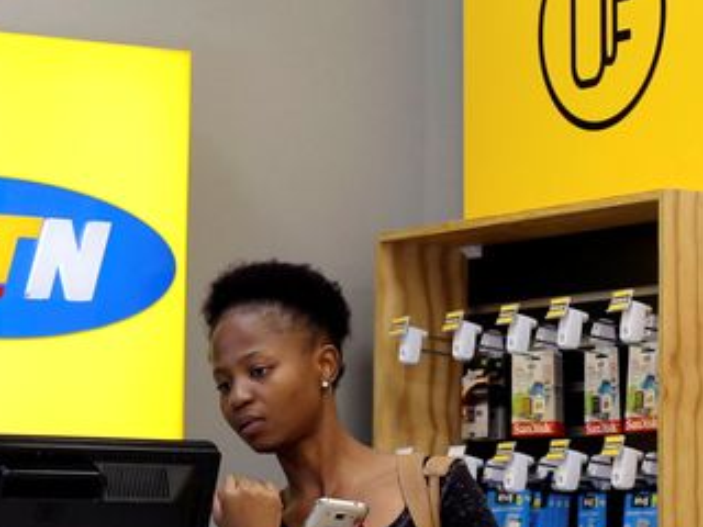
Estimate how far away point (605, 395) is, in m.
5.395
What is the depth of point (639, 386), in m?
5.230
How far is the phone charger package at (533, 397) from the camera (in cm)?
559.0
